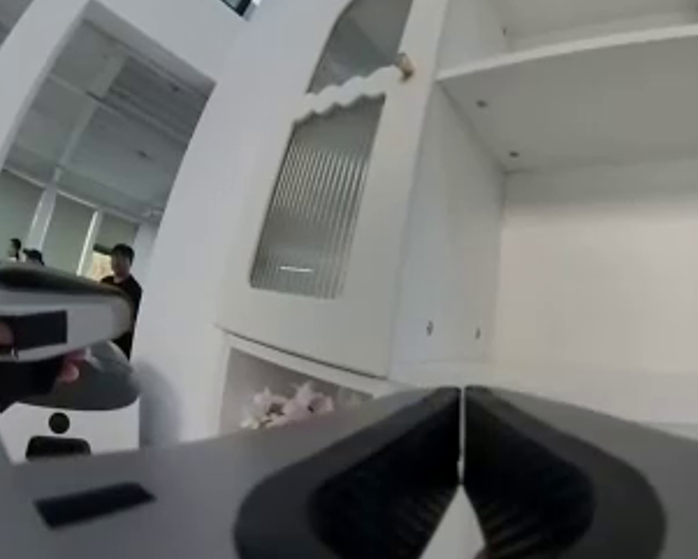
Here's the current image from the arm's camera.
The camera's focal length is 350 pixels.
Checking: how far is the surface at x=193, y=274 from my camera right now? I'd say 1274 mm.
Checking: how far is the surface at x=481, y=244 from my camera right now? I'd say 441 mm.
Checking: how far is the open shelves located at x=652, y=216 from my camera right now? I'd say 342 mm.
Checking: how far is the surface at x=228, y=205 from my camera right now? I'd say 1202 mm.
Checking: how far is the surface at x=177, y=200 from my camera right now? I'd say 1614 mm.
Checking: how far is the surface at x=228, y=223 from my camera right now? I'd say 1166 mm.
